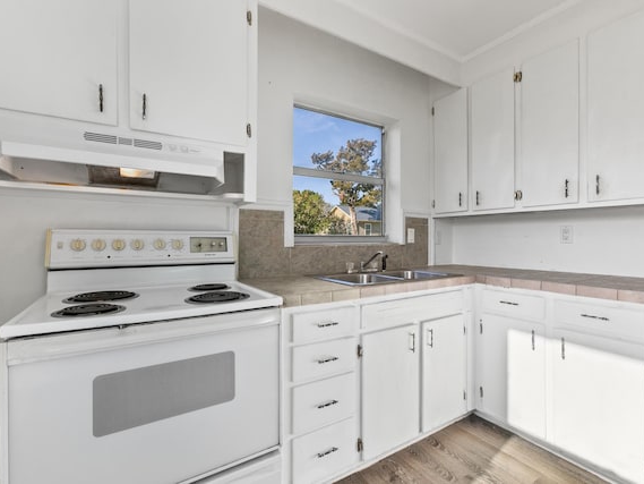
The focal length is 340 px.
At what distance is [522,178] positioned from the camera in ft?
7.48

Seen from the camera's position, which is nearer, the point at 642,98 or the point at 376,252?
the point at 642,98

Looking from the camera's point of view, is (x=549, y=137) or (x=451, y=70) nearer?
(x=549, y=137)

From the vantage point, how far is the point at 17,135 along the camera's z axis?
121 centimetres

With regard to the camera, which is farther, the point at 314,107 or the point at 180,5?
the point at 314,107

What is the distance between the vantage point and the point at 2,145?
1.15 metres

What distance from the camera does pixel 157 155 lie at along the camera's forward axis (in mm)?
1428

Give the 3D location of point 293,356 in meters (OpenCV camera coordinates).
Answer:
(-0.12, 0.49, 1.45)

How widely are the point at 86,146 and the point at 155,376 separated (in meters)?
0.89

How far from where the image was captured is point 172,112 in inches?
57.6

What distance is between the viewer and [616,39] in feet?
6.00

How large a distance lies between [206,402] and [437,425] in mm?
1416

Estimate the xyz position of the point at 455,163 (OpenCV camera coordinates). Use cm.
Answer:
(108, -63, 270)

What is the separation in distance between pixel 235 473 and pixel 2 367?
82 cm

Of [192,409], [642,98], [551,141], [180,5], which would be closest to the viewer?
[192,409]

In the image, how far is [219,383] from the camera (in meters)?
1.25

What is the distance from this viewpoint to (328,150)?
254 centimetres

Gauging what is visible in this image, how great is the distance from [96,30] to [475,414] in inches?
112

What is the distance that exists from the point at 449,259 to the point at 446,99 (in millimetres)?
1370

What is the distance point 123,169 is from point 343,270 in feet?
4.76

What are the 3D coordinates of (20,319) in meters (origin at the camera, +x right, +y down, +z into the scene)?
(-0.90, 0.23, 1.04)

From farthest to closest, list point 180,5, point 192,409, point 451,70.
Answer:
point 451,70 → point 180,5 → point 192,409

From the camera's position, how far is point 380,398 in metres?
1.72
